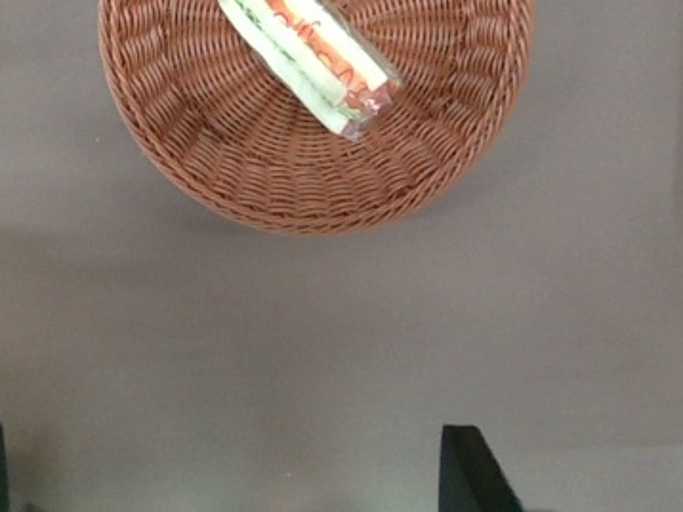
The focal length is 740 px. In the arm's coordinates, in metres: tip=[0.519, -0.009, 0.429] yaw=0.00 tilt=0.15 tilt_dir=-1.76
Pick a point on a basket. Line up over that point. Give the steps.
Basket: at (168, 123)
Spot straight below the gripper: (279, 99)
Offset right in the picture ≈ -0.080 m
Offset up in the picture ≈ -0.012 m
Picture right, in the arm's axes = (cos(yaw), sin(yaw)) = (cos(0.00), sin(0.00)) = (1.000, 0.000)
Picture up, in the arm's axes = (-sin(yaw), cos(yaw)) = (0.000, 1.000)
Move = offset right * picture right + offset up * picture up = -0.080 * (1.000, 0.000) + (-0.012) * (0.000, 1.000) = (-0.080, -0.012) m
Target = tip + move = (0.519, -0.009) + (-0.080, -0.012) = (0.439, -0.021) m
Length of the move = sqrt((-0.080)^2 + (-0.012)^2) = 0.081 m
Lined up before the move (within 0.02 m)? 0.081 >= 0.02, so no
